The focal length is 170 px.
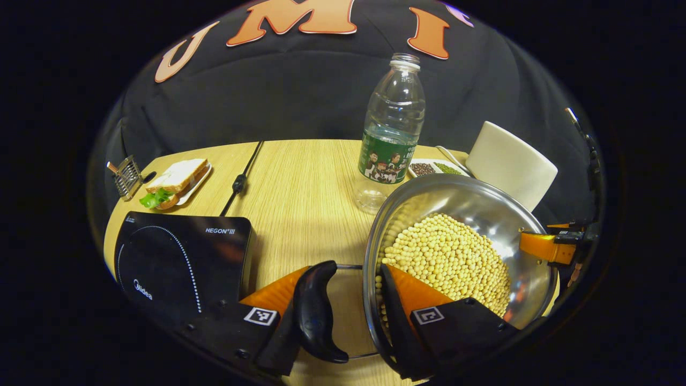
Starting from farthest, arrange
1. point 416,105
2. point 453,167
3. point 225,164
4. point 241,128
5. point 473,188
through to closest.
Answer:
point 241,128, point 453,167, point 225,164, point 473,188, point 416,105

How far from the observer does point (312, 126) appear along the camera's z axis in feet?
1.63

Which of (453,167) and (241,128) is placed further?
(241,128)

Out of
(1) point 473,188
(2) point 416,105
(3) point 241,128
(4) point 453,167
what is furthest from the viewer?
(3) point 241,128

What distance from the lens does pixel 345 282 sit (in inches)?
6.51

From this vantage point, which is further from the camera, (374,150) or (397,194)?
(374,150)

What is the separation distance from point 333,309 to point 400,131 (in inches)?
9.01

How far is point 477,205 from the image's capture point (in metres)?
0.20

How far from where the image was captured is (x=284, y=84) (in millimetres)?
375

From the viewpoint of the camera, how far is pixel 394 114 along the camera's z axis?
162 mm

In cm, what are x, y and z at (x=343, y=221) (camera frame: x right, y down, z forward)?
(0.0, 4.2, 23.9)

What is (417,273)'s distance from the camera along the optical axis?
15.6 cm

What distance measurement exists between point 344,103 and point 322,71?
0.449 feet

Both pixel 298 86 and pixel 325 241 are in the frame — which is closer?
pixel 325 241

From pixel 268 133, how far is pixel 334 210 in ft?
1.36

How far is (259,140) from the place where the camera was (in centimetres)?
49.8

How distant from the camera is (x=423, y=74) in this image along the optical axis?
0.37 metres

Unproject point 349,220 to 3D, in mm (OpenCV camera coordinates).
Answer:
(9, 42, 241)

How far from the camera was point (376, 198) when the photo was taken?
0.789ft

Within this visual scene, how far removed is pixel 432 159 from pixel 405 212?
0.30 meters

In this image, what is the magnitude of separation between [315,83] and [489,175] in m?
0.54

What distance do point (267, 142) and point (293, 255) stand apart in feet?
1.23

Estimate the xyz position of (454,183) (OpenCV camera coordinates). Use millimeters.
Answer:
(148, -17, 192)
